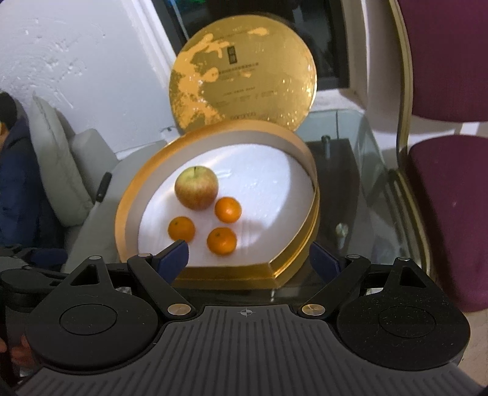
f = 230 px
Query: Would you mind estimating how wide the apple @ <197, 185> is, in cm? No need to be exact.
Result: 8
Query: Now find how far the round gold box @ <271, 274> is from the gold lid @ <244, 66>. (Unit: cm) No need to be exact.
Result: 44
